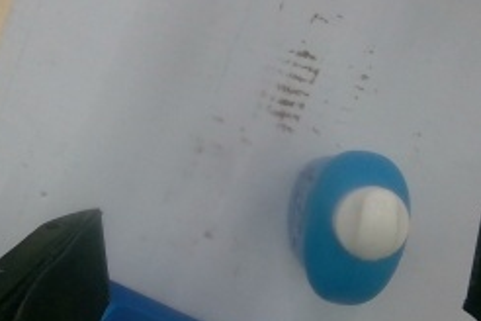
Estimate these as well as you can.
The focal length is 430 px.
distance camera the white cap
~183 mm

What width must the gripper clear to close on the white cap?
~32 mm

